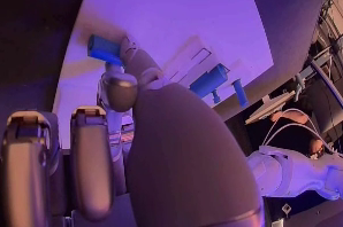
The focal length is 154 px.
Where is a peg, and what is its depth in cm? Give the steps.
Pixel: (104, 47)
Edge pixels: (103, 60), (110, 40)
Size in pixels = √((110 − 103)² + (60 − 40)²) = 21 px
Physical size ≈ 1.5 cm
Distance = focal length × physical size ÷ size in pixels = 154 × 1.5 ÷ 21 = 11.0 cm
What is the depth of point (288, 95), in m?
1.230
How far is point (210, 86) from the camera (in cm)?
18.1
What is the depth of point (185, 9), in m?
0.117
